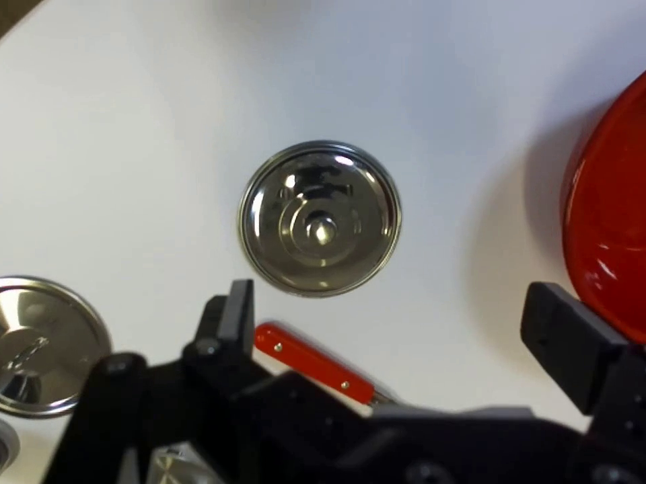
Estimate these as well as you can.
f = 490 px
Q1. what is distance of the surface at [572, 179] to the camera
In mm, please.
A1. ~224 millimeters.

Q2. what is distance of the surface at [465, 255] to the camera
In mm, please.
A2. ~300 millimeters.

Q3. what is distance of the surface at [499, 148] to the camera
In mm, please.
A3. ~280 millimeters.

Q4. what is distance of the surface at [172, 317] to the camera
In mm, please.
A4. ~299 millimeters.

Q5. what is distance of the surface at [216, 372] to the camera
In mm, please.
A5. ~105 millimeters.

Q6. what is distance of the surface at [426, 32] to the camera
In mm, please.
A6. ~257 millimeters.

